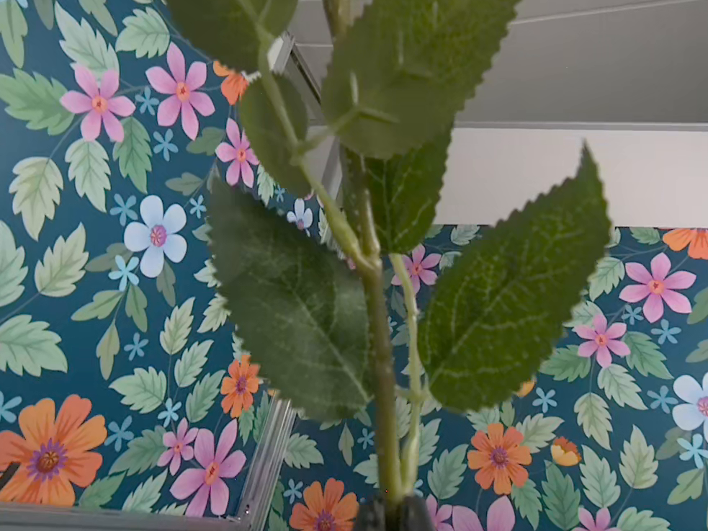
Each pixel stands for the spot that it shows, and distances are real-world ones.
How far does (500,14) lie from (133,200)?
1.848 ft

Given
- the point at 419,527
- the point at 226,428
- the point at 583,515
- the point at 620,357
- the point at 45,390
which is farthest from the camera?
the point at 226,428

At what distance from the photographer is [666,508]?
1.887ft

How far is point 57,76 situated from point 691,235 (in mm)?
834

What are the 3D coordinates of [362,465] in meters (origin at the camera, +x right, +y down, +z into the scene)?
(0.016, 0.288, 0.759)

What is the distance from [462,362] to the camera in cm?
9.0

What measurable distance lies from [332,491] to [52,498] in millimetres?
374

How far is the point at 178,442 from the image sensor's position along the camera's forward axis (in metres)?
0.666

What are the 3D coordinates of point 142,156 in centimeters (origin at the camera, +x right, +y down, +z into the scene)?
(-24.0, -11.7, 57.6)

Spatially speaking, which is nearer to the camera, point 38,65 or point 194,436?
point 38,65

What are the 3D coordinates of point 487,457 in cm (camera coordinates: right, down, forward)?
(19.4, 25.9, 68.7)

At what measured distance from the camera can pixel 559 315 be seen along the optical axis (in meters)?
0.084

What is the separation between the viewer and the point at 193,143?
636 millimetres

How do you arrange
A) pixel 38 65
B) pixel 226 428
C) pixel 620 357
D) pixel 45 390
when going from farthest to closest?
1. pixel 226 428
2. pixel 620 357
3. pixel 45 390
4. pixel 38 65

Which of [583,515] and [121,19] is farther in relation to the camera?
[583,515]

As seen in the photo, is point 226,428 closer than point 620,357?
No

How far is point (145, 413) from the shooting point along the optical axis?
0.614m

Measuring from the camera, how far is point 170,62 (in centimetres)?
59.4

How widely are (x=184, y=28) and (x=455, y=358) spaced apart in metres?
0.074

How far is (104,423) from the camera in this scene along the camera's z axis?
0.568 m

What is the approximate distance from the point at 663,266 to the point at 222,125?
673 mm

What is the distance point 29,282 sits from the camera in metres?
0.487

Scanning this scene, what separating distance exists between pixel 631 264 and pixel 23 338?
30.52 inches
